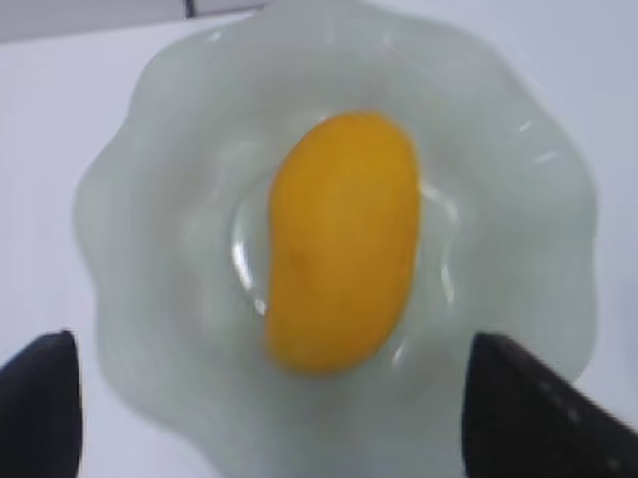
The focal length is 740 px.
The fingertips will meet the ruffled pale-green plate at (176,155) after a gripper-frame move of 4 cm left, 3 cm down and 21 cm forward.
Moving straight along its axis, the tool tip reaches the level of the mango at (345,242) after 18 cm.
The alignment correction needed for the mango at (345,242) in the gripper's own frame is 3 cm right and 5 cm down.
